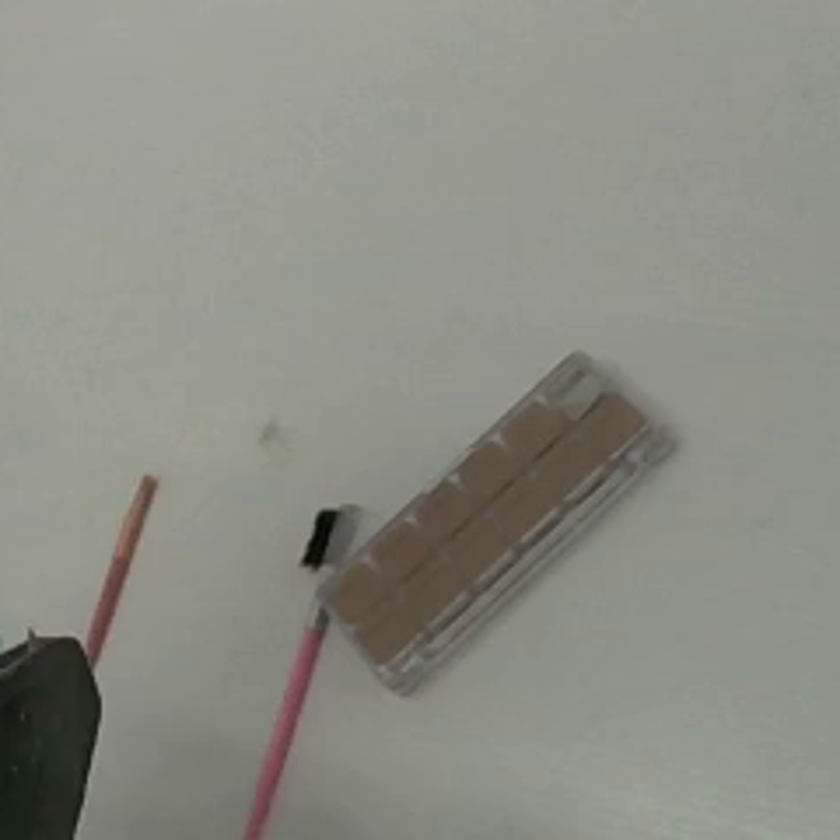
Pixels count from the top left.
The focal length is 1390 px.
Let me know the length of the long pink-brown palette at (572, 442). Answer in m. 0.127 m
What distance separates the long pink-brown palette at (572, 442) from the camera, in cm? 47.4 cm
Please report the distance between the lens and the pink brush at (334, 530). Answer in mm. 508 mm
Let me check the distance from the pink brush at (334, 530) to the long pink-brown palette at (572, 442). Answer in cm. 9.7 cm
